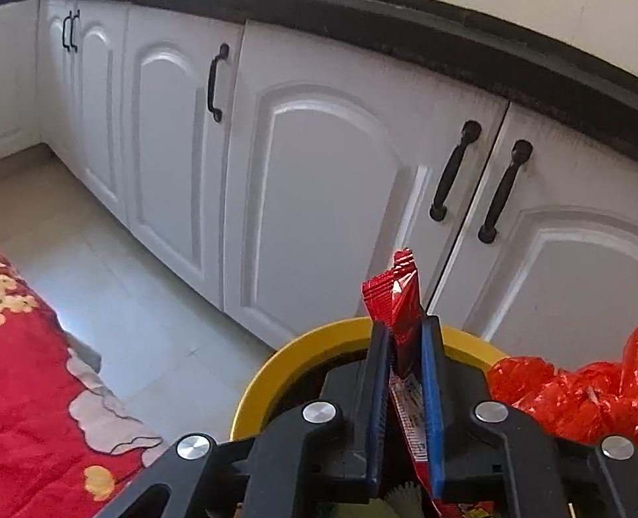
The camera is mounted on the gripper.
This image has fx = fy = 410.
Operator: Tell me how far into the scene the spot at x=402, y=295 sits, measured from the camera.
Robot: 4.6 in, roughly.
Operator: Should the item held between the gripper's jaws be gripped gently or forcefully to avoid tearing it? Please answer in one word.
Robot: Gently
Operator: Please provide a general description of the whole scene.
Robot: A gripper holds a shiny red wrapper above a round container with a yellow rim. Behind it stands a row of white cabinets with dark handles beneath a dark countertop. A red fabric with a floral pattern lies at the left, and crumpled red plastic is visible at the right.
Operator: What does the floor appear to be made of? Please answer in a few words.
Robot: Smooth, pale tiles.
